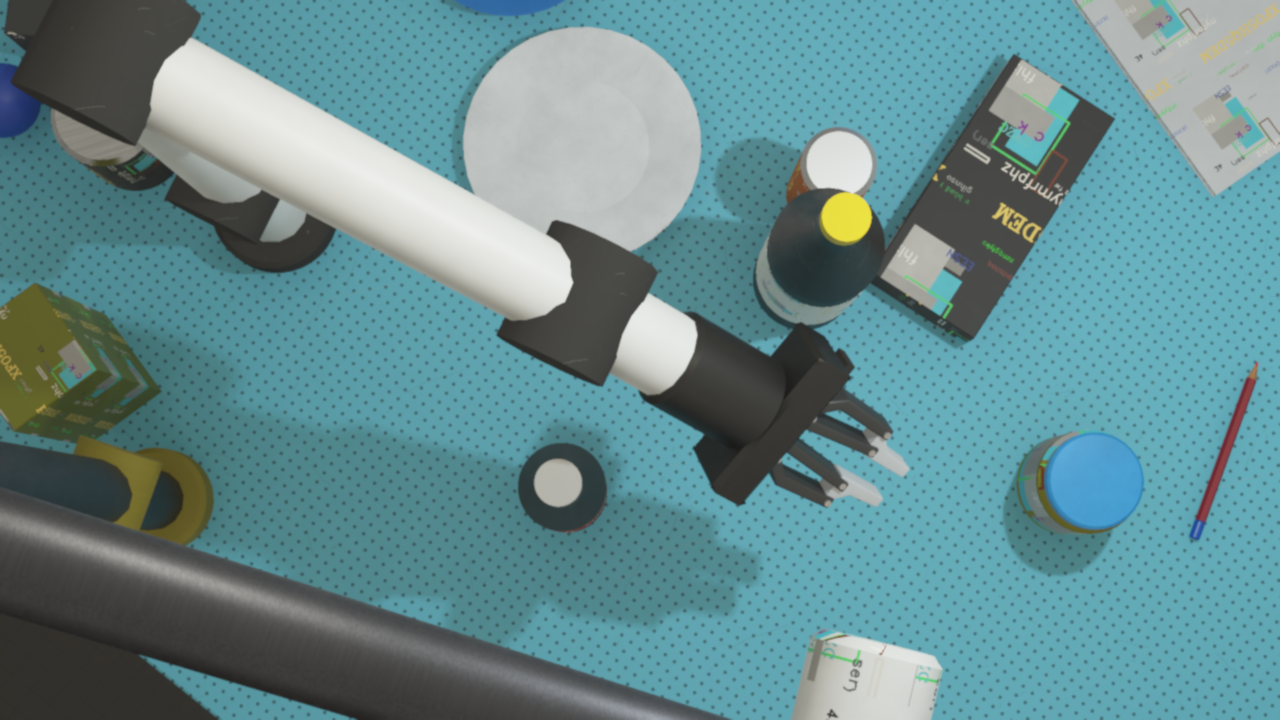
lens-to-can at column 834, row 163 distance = 1.45 m
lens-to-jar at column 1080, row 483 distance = 1.46 m
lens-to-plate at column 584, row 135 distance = 1.58 m
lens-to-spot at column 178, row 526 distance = 1.52 m
